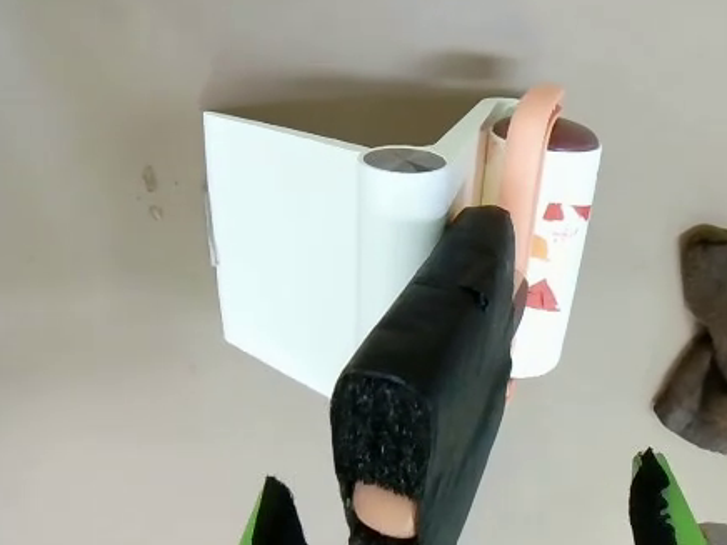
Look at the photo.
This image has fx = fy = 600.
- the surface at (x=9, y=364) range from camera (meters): 0.247
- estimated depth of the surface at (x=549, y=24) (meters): 0.234
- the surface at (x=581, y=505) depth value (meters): 0.409
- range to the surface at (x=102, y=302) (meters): 0.246
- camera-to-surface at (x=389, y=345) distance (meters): 0.111
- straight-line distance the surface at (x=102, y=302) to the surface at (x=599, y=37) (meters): 0.247
